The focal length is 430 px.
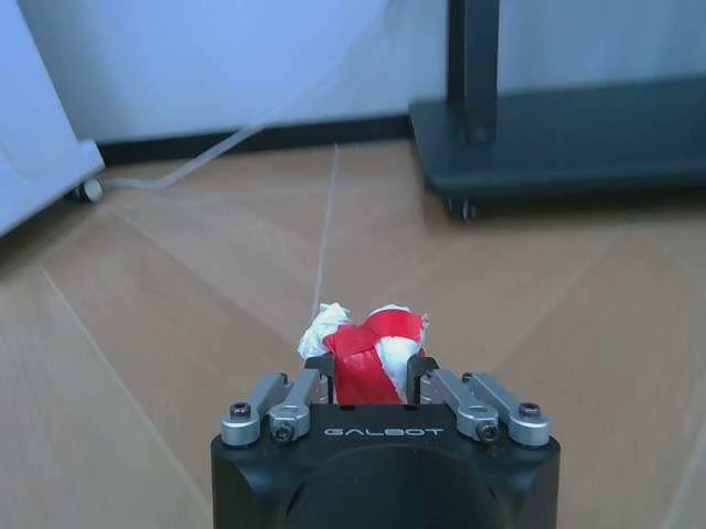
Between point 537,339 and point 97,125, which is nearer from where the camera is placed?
point 537,339

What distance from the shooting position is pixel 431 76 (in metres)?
0.843

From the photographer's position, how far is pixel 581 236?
1.721 ft

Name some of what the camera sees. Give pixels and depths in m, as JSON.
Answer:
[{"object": "floor", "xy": [167, 365], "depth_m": 0.408}]

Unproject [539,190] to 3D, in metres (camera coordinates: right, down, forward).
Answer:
(0.221, -0.089, 0.496)

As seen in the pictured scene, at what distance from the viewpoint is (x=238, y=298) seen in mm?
490

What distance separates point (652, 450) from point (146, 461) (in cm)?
35.9

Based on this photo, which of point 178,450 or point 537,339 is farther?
point 537,339

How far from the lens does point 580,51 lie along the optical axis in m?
0.809

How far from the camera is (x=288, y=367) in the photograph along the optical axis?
390mm

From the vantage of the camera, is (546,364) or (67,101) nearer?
(546,364)

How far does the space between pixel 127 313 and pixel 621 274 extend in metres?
0.538

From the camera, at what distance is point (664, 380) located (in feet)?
1.098

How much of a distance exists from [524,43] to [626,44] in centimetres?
18.8

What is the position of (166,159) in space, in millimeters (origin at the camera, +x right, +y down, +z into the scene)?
(-398, -237, 941)

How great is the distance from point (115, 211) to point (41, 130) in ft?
0.518

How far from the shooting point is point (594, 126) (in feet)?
1.984

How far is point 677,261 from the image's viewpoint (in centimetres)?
46.0
